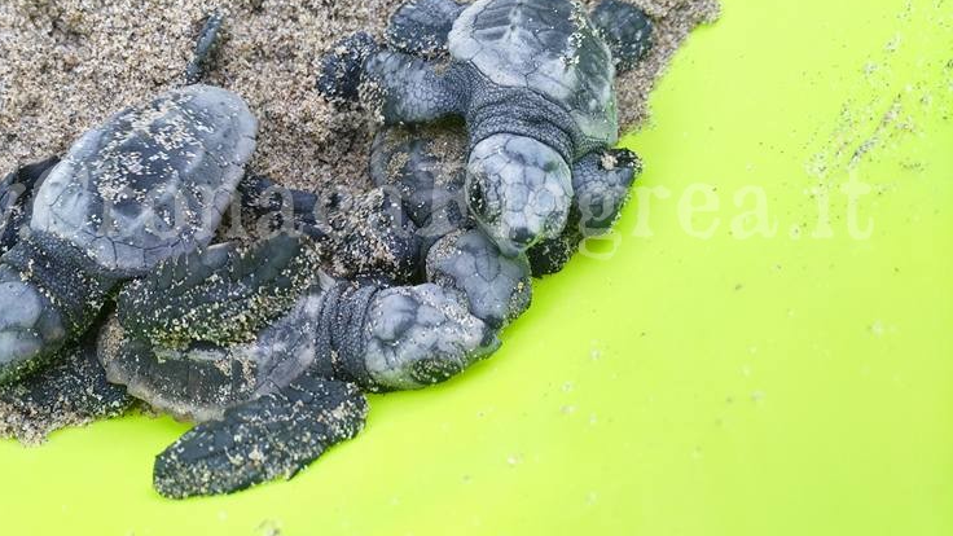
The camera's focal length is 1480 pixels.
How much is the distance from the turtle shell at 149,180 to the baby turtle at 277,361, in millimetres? Around 38 millimeters.
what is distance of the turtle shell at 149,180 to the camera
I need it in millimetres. Around 249 millimeters.
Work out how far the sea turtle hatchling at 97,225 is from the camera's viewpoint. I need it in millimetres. Around 247 millimeters.
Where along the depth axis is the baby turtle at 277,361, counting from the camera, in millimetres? Around 240 millimeters.
